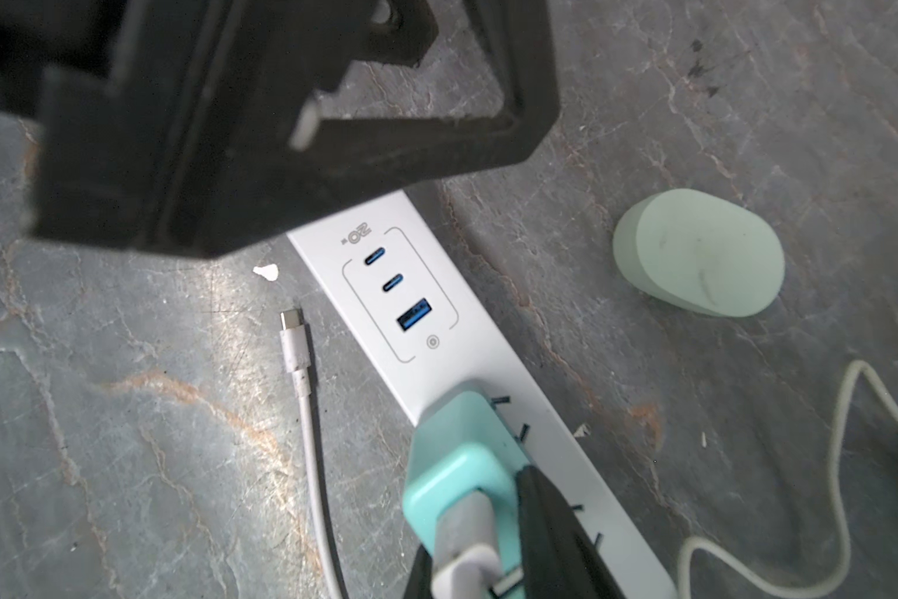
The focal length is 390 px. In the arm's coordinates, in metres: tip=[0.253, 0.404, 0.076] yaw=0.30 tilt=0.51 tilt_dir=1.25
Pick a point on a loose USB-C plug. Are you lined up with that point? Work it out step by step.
Loose USB-C plug: at (293, 324)
Where the gripper would land: (435, 471)
Offset right in the image ≈ -0.035 m
Offset up in the image ≈ 0.017 m
Image right, in the arm's axes = (cos(yaw), sin(yaw)) = (cos(0.30), sin(0.30)) = (0.955, 0.296)
Image up, in the arm's axes = (-sin(yaw), cos(yaw)) = (-0.296, 0.955)
Move = offset right * image right + offset up * image up = -0.035 * (0.955, 0.296) + 0.017 * (-0.296, 0.955) = (-0.038, 0.006) m
Goal = tip + move = (0.253, 0.404) + (-0.038, 0.006) = (0.215, 0.410) m
Length of the move = sqrt((-0.038)^2 + 0.006^2) = 0.038 m
Lined up (within 0.02 m)? 0.038 >= 0.02, so no
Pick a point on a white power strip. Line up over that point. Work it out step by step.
White power strip: at (419, 293)
Where the gripper would land: (435, 471)
Offset right in the image ≈ 0.009 m, after correcting for the viewing angle (in raw pixels, the point is left of the landing spot)
Offset up in the image ≈ 0.032 m
Image right, in the arm's axes = (cos(yaw), sin(yaw)) = (cos(0.30), sin(0.30)) = (0.955, 0.296)
Image up, in the arm's axes = (-sin(yaw), cos(yaw)) = (-0.296, 0.955)
Move = offset right * image right + offset up * image up = 0.009 * (0.955, 0.296) + 0.032 * (-0.296, 0.955) = (-0.001, 0.033) m
Goal = tip + move = (0.253, 0.404) + (-0.001, 0.033) = (0.252, 0.437) m
Length of the move = sqrt((-0.001)^2 + 0.033^2) = 0.033 m
Already lined up (within 0.02 m)? 0.033 >= 0.02, so no
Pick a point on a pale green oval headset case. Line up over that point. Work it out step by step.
Pale green oval headset case: at (698, 253)
Where the gripper would land: (435, 471)
Offset right in the image ≈ 0.139 m
Offset up in the image ≈ 0.045 m
Image right, in the arm's axes = (cos(yaw), sin(yaw)) = (cos(0.30), sin(0.30)) = (0.955, 0.296)
Image up, in the arm's axes = (-sin(yaw), cos(yaw)) = (-0.296, 0.955)
Move = offset right * image right + offset up * image up = 0.139 * (0.955, 0.296) + 0.045 * (-0.296, 0.955) = (0.119, 0.084) m
Goal = tip + move = (0.253, 0.404) + (0.119, 0.084) = (0.372, 0.488) m
Length of the move = sqrt(0.119^2 + 0.084^2) = 0.146 m
Already lined up (within 0.02 m)? 0.146 >= 0.02, so no
